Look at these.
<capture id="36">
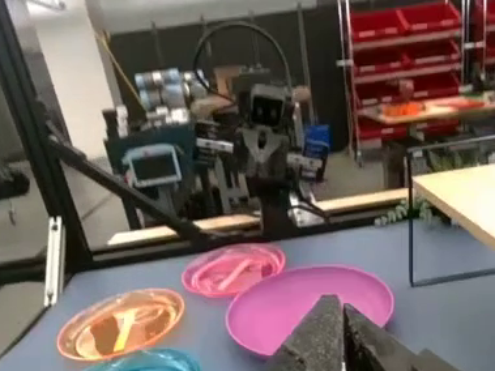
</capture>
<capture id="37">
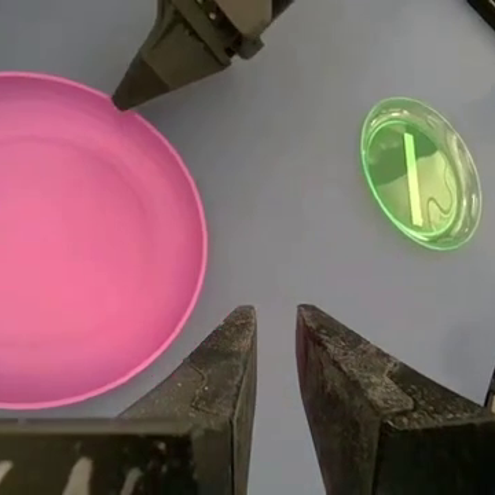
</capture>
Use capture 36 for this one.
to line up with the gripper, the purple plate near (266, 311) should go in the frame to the right.
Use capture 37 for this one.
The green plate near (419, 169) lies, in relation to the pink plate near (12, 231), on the right side of it in the image.
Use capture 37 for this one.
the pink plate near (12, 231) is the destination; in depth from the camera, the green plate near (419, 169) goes closer
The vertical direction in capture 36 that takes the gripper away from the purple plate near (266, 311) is up.
